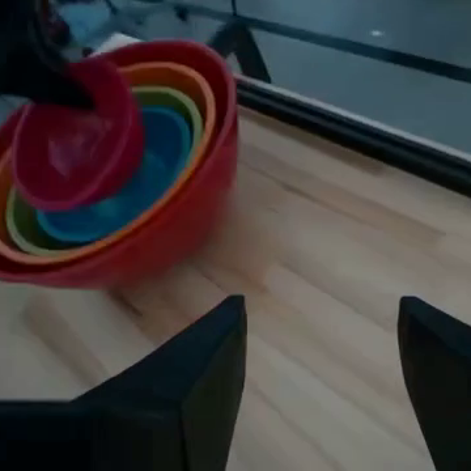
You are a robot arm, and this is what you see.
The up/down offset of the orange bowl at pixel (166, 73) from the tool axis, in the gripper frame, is 60 mm up.
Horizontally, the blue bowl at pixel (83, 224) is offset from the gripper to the left.
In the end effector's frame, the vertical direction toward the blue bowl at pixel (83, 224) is down.
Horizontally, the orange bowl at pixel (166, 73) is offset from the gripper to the left.
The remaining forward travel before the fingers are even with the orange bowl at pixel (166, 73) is 318 mm.
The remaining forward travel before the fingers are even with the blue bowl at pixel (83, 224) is 217 mm.
